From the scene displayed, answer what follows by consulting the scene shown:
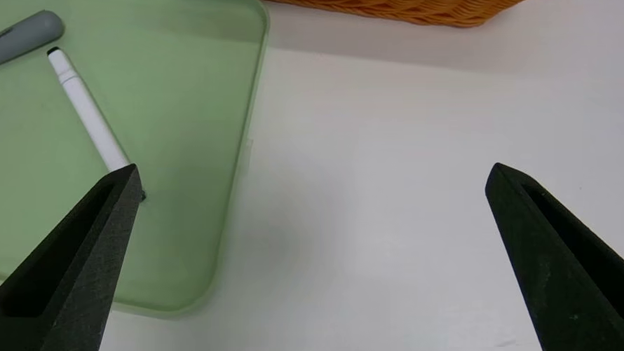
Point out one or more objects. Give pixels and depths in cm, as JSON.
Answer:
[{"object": "tray", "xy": [31, 223], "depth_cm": 32.3}]

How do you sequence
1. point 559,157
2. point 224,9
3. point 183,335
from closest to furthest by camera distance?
point 183,335 < point 559,157 < point 224,9

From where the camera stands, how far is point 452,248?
1.082ft

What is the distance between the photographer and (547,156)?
358mm

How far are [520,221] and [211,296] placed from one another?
0.25 metres

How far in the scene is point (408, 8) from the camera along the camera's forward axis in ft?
1.24

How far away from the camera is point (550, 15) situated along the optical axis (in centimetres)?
40.4

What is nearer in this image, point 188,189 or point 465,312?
point 465,312

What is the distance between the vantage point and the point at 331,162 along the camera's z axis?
0.35 m

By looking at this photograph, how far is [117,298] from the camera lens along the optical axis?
0.31 m

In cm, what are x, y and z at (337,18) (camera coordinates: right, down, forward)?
(2.1, -13.3, 39.7)

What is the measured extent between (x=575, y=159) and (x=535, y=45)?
0.10 meters

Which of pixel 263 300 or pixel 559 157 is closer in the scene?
pixel 263 300

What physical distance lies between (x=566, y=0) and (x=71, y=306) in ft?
1.50

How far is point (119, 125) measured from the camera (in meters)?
0.35

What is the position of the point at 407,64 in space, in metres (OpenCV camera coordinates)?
(0.076, -0.089, 0.382)

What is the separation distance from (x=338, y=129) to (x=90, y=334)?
0.958ft

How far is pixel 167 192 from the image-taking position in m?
0.34
